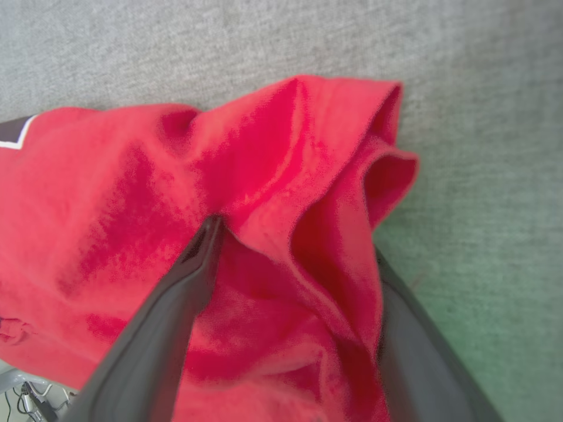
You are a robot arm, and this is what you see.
Looking at the point at (347, 24) and the point at (247, 370), what sits nearer the lens is the point at (347, 24).
Of the point at (448, 88) and the point at (3, 23), the more remote from the camera is the point at (3, 23).
Seen from the camera, the point at (428, 45) lies at a depth of 0.071 m.
The z-distance from the camera to the point at (257, 65) is 0.087 m.
From the lens, the point at (518, 131) is about 0.069 m away.
Between the point at (347, 24) and the point at (257, 65), the distance is 0.028 m.
